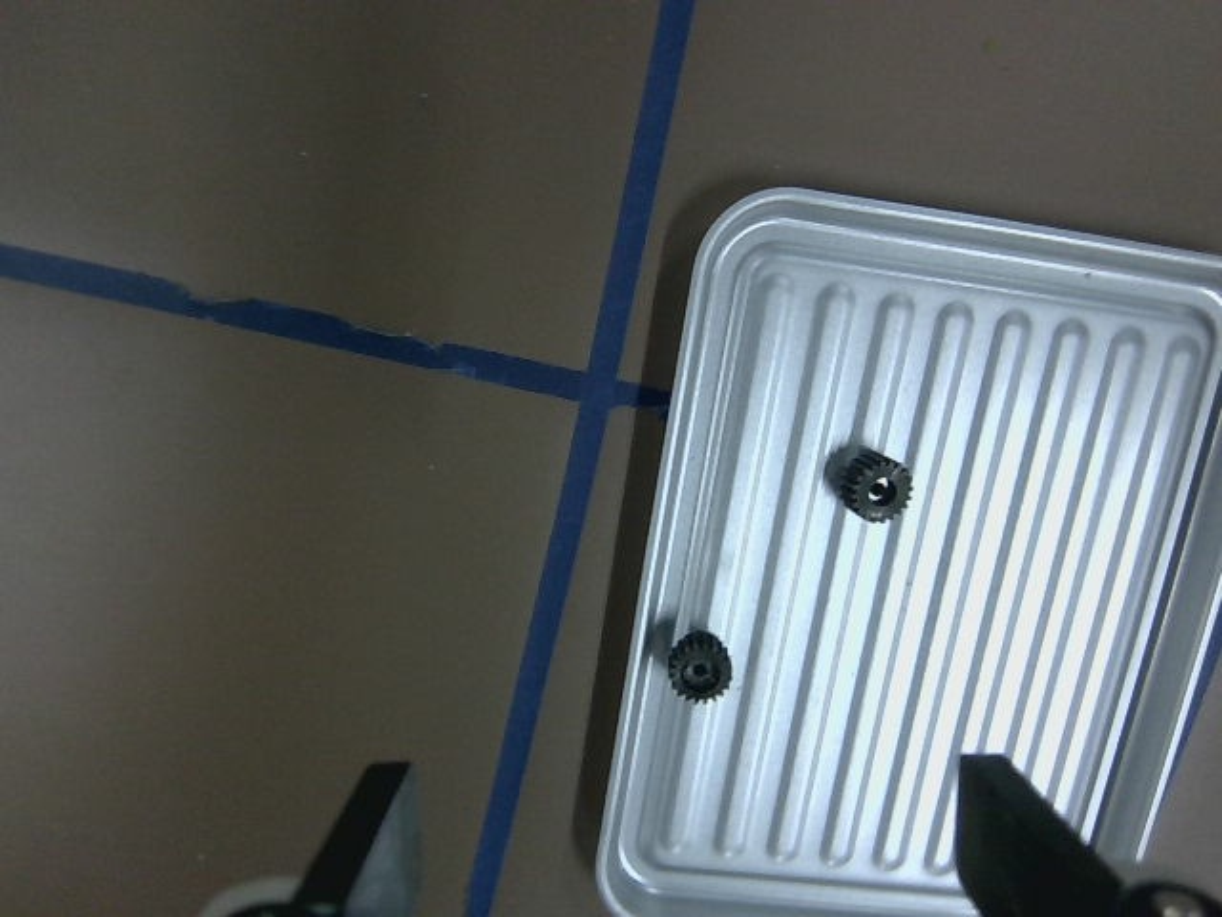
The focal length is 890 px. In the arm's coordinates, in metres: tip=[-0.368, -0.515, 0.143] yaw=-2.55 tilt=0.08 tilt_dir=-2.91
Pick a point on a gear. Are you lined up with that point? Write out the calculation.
Gear: pixel (697, 667)
Going straight down, the gripper lands at: (619, 570)
Gap right in the image ≈ 0.025 m
Gap up in the image ≈ -0.034 m
Image right, in the arm's axes = (cos(yaw), sin(yaw)) = (cos(-2.55), sin(-2.55)) = (-0.830, -0.558)
Image up, in the arm's axes = (-sin(yaw), cos(yaw)) = (0.558, -0.830)
Move = gap right × image right + gap up × image up = 0.025 × (-0.830, -0.558) + (-0.034) × (0.558, -0.830) = (-0.040, 0.014) m
New position = tip + move = (-0.368, -0.515) + (-0.040, 0.014) = (-0.408, -0.501) m
Length of the move = √((-0.040)² + 0.014²) = 0.042 m
Lined up (within 0.02 m)? 0.042 ≥ 0.02, so no
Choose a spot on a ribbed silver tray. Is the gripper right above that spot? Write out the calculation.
Ribbed silver tray: pixel (1024, 619)
Going straight down, the gripper lands at: (619, 570)
Gap right in the image ≈ 0.142 m
Gap up in the image ≈ -0.023 m
Image right, in the arm's axes = (cos(yaw), sin(yaw)) = (cos(-2.55), sin(-2.55)) = (-0.830, -0.558)
Image up, in the arm's axes = (-sin(yaw), cos(yaw)) = (0.558, -0.830)
Move = gap right × image right + gap up × image up = 0.142 × (-0.830, -0.558) + (-0.023) × (0.558, -0.830) = (-0.131, -0.060) m
New position = tip + move = (-0.368, -0.515) + (-0.131, -0.060) = (-0.499, -0.575) m
Length of the move = √((-0.131)² + (-0.060)²) = 0.144 m
Lined up (within 0.02 m)? 0.144 ≥ 0.02, so no
